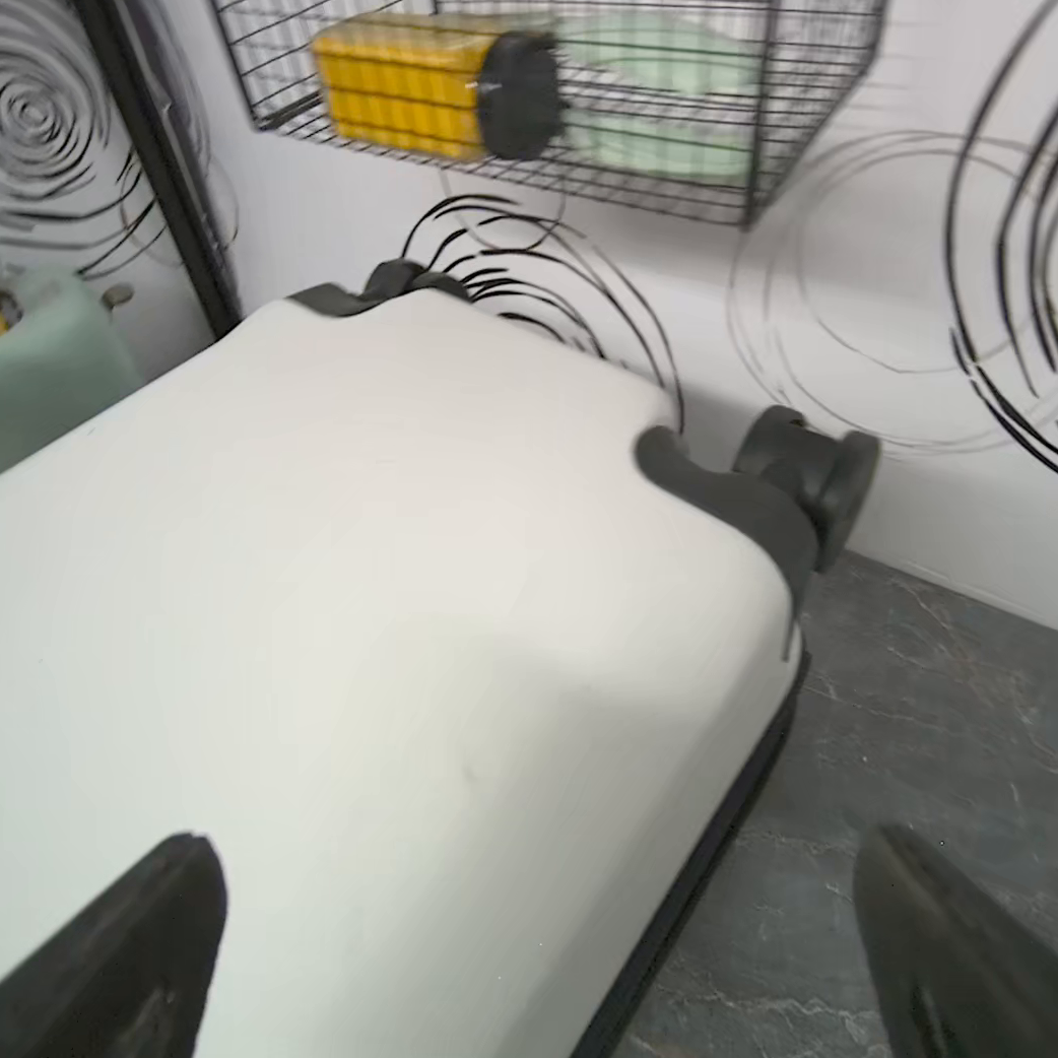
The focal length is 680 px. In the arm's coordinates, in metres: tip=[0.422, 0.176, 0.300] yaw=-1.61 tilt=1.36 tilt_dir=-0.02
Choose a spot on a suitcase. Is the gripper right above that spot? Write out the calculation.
Suitcase: at (257, 762)
Where the gripper would land: (573, 1036)
Offset right in the picture ≈ -0.086 m
Offset up in the picture ≈ 0.059 m
Picture right, in the arm's axes = (cos(yaw), sin(yaw)) = (cos(-1.61), sin(-1.61)) = (-0.039, -0.999)
Picture up, in the arm's axes = (-sin(yaw), cos(yaw)) = (0.999, -0.039)
Move = offset right × picture right + offset up × picture up = -0.086 × (-0.039, -0.999) + 0.059 × (0.999, -0.039) = (0.062, 0.084) m
New position = tip + move = (0.422, 0.176) + (0.062, 0.084) = (0.484, 0.260) m
Length of the move = √(0.062² + 0.084²) = 0.104 m
Lined up (within 0.02 m)? 0.104 ≥ 0.02, so no
